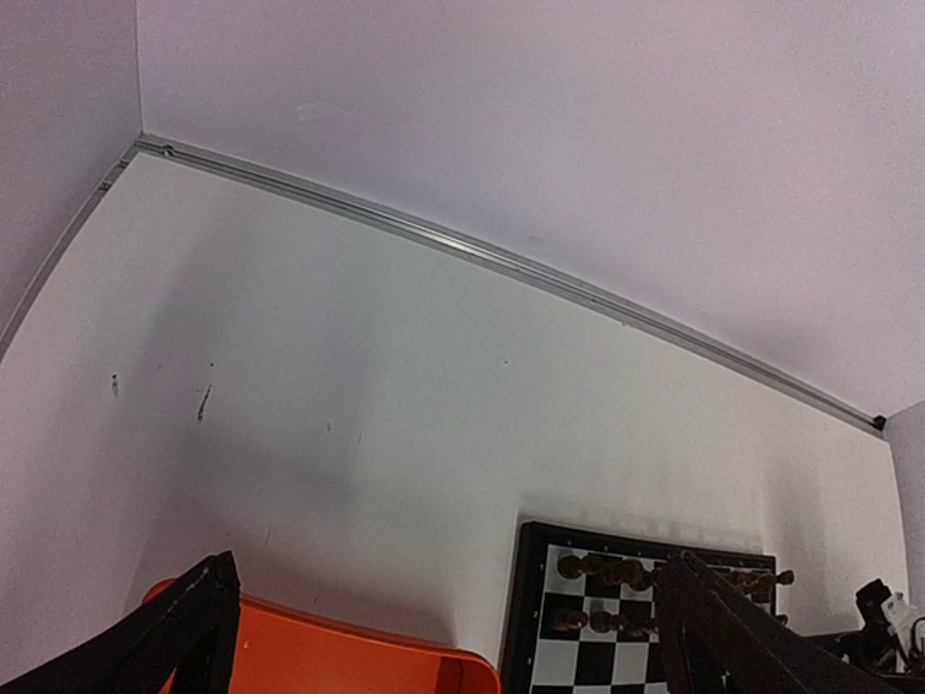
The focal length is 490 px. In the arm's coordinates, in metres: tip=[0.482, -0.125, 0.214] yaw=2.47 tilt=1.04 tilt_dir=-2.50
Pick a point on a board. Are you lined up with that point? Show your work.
Board: at (547, 661)
Spot straight below the gripper: (311, 596)
Error right in the image ≈ 0.147 m
Error up in the image ≈ -0.042 m
Image right, in the arm's axes = (cos(yaw), sin(yaw)) = (cos(2.47), sin(2.47)) = (-0.783, 0.622)
Image up, in the arm's axes = (-sin(yaw), cos(yaw)) = (-0.622, -0.783)
Move = error right × image right + error up × image up = 0.147 × (-0.783, 0.622) + (-0.042) × (-0.622, -0.783) = (-0.089, 0.124) m
Goal = tip + move = (0.482, -0.125) + (-0.089, 0.124) = (0.393, -0.001) m
Distance to move = √((-0.089)² + 0.124²) = 0.153 m
Lined up (within 0.02 m)? 0.153 ≥ 0.02, so no
